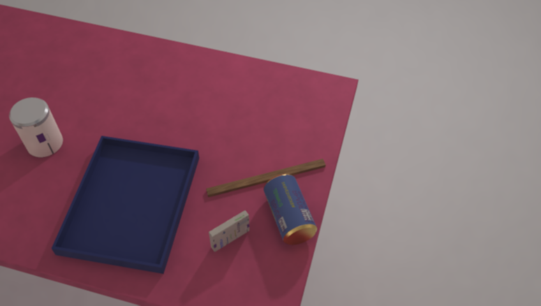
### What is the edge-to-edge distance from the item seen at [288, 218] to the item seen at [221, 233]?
About 0.05 m.

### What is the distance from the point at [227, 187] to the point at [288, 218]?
About 0.16 m.

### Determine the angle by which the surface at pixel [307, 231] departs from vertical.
About 1 deg.

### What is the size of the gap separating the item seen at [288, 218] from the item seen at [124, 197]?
About 0.15 m.

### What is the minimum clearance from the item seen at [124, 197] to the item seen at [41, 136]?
About 0.08 m.

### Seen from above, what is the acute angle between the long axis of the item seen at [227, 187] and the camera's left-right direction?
About 18 deg.

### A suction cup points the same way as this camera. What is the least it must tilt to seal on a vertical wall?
About 54 deg.

